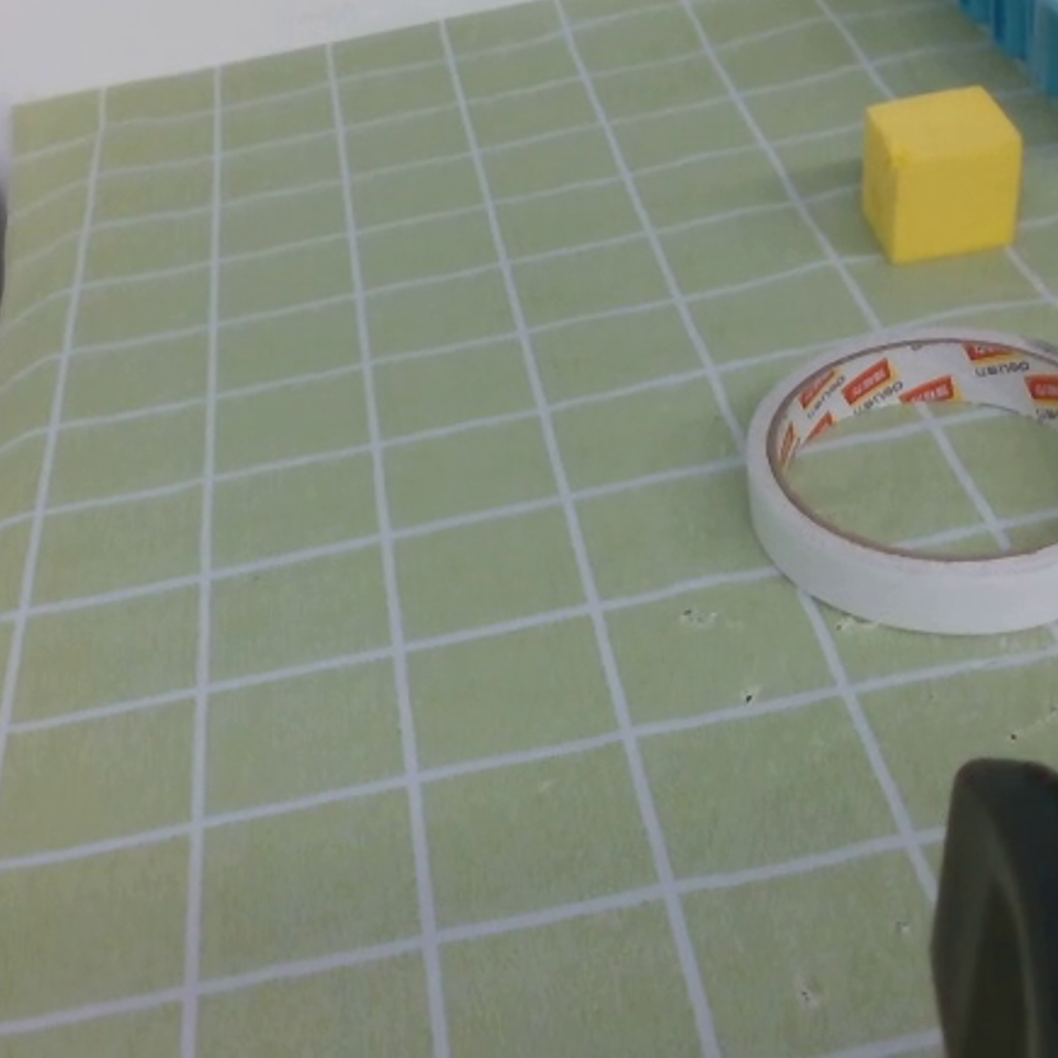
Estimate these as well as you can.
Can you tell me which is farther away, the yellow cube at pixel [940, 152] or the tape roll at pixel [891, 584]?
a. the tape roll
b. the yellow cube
b
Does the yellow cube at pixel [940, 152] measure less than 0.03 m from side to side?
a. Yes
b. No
b
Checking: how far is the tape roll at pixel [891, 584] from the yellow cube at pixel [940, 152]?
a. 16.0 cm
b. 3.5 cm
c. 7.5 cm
a
